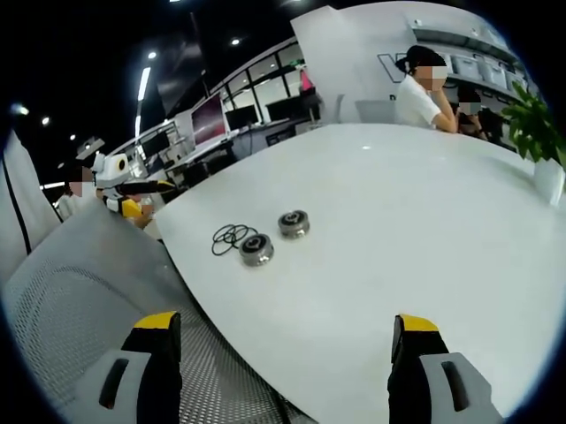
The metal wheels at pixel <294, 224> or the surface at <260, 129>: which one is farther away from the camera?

The surface at <260, 129>

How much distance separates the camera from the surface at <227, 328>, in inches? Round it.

6 in

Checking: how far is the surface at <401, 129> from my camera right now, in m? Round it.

0.69 m

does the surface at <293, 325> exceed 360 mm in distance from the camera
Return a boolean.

False

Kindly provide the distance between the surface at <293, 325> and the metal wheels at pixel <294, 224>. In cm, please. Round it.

13 cm

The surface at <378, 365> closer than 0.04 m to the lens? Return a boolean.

False

